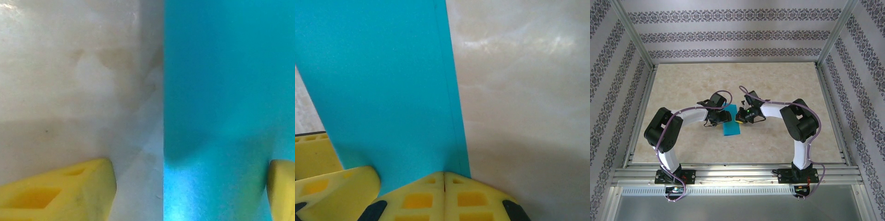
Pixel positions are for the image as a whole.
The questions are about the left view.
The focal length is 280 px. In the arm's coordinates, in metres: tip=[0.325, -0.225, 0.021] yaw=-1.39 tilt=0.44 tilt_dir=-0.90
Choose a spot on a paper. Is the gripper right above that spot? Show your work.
Paper: at (262, 41)
Going straight down, the gripper lands at: (186, 167)
Error right in the picture ≈ 0.028 m
Error up in the picture ≈ 0.043 m
Picture right, in the arm's axes = (cos(yaw), sin(yaw)) = (cos(-1.39), sin(-1.39)) = (0.180, -0.984)
Picture up, in the arm's axes = (-sin(yaw), cos(yaw)) = (0.984, 0.180)
Move = error right · picture right + error up · picture up = 0.028 · (0.180, -0.984) + 0.043 · (0.984, 0.180) = (0.047, -0.020) m
Target = tip + move = (0.325, -0.225) + (0.047, -0.020) = (0.372, -0.245) m
Distance to move = √(0.047² + (-0.020)²) = 0.051 m
Lined up (within 0.02 m)? 0.051 ≥ 0.02, so no
